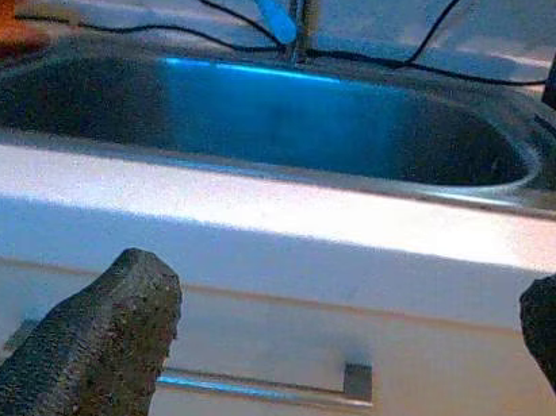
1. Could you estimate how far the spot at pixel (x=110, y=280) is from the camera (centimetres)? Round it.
9 cm
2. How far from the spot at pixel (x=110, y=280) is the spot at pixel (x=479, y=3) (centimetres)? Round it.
71 cm
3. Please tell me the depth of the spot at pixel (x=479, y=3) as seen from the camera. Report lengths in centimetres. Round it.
68 cm
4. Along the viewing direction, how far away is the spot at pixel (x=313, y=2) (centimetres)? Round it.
71 cm
